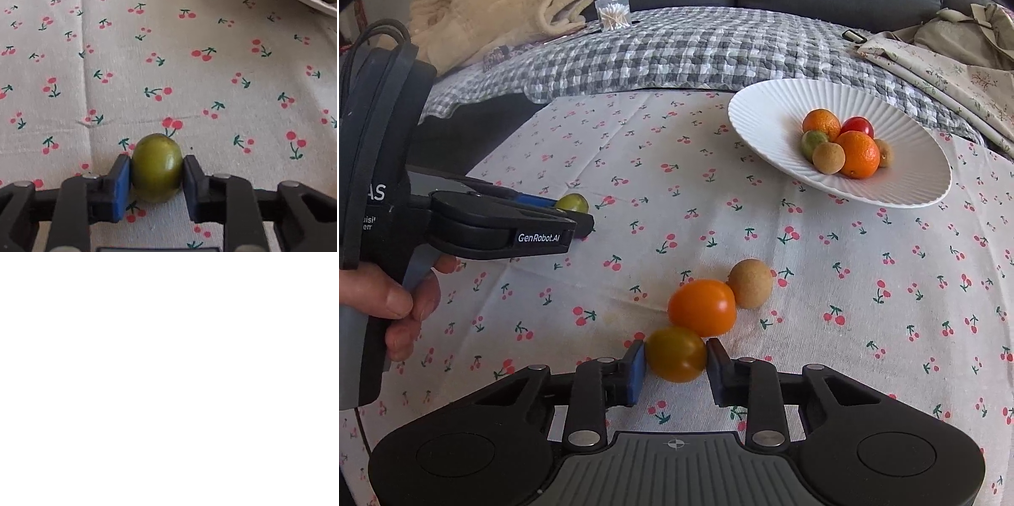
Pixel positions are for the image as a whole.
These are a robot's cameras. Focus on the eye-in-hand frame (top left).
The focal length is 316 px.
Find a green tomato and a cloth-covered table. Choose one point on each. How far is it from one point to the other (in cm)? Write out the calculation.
Green tomato: pixel (157, 167), depth ≈ 14.0 cm
Cloth-covered table: pixel (119, 41), depth ≈ 24.3 cm
Offset in the image plane ≈ 7.8 cm
Depth offset = 24.3 - 14.0 = 10.3 cm
Distance = √(offset in the image plane² + depth offset²) = √(7.8² + 10.3²) = 12.9 cm
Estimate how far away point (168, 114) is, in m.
0.20
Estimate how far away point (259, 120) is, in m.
0.19
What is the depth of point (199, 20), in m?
0.25
